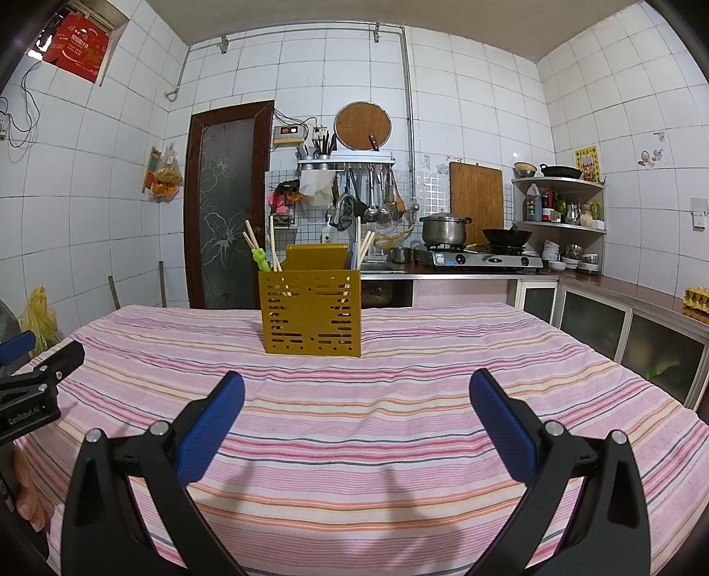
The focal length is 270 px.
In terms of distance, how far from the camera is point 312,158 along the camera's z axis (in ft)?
4.991

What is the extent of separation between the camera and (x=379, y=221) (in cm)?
164.1

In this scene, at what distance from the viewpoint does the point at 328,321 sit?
0.398 meters

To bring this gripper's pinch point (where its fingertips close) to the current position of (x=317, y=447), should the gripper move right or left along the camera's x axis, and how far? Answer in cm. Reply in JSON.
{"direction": "left", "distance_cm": 3.5}

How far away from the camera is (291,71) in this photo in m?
1.441

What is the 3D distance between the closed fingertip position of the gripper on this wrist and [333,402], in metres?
0.181

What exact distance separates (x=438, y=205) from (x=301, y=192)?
2.952 ft

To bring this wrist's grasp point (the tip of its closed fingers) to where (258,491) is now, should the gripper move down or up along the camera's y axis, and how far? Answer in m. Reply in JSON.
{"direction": "down", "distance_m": 0.114}

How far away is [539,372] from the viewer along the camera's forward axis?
298 millimetres

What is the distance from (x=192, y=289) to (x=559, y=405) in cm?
208.6

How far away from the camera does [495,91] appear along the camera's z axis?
1543 millimetres

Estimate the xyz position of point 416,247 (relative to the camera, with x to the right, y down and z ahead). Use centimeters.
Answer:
(36.1, -25.6, 158.9)

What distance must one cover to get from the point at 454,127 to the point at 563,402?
1.941 metres

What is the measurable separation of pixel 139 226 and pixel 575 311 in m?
2.731

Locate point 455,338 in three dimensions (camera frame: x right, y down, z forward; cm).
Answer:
(17.2, 8.2, 44.7)

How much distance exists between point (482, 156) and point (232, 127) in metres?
1.796

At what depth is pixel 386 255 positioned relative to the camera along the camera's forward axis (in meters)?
1.693

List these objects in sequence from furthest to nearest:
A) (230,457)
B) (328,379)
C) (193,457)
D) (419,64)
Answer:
(419,64), (328,379), (230,457), (193,457)

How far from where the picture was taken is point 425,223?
1.422 m

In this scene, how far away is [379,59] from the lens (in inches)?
57.39

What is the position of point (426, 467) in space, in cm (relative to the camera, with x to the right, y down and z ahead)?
(5.8, 14.4, 18.4)

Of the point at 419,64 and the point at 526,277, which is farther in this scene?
the point at 419,64

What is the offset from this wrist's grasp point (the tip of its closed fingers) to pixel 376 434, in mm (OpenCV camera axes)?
(19, 98, 101)

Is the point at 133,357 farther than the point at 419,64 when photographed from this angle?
No

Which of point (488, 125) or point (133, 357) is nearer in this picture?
point (133, 357)

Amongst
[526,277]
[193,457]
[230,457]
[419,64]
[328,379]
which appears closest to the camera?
[193,457]

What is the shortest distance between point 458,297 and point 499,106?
164.9 cm
